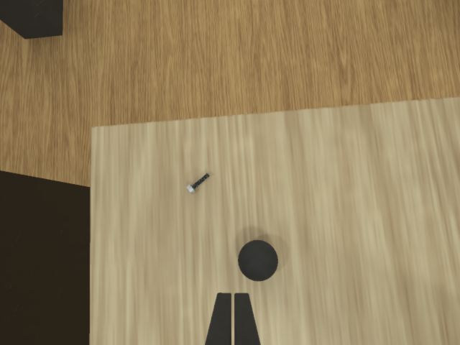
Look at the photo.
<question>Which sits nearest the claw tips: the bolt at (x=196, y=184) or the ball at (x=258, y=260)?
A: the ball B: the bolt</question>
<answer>A: the ball</answer>
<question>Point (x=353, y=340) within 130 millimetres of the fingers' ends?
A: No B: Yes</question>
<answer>A: No</answer>
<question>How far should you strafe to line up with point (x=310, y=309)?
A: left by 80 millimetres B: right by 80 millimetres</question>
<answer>B: right by 80 millimetres</answer>
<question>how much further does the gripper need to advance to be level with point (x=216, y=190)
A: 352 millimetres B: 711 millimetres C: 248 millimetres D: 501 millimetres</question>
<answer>C: 248 millimetres</answer>
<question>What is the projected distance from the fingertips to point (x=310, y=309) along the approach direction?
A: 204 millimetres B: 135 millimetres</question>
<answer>A: 204 millimetres</answer>
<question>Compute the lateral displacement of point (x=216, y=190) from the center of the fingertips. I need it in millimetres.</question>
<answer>left by 18 millimetres</answer>
